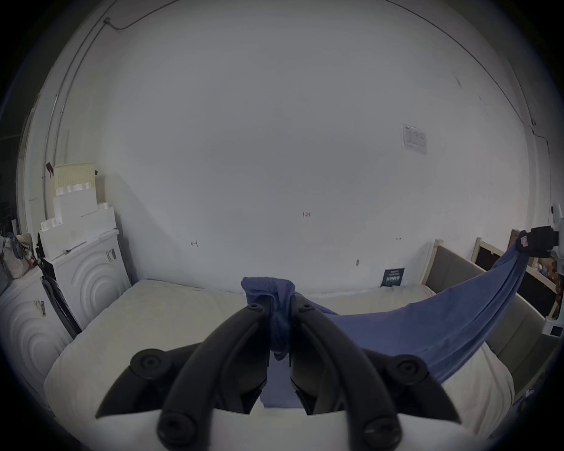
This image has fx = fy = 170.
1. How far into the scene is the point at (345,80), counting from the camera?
It's 679 millimeters away.
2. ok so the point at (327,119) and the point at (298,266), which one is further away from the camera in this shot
The point at (298,266) is farther.
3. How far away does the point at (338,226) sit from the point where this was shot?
Depth: 888 millimeters.
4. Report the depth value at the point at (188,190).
The point at (188,190) sits about 834 millimeters away.
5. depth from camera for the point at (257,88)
About 699 millimeters from the camera.
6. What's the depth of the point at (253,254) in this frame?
920 millimeters from the camera.
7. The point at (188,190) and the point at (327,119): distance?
It's about 825 millimeters.
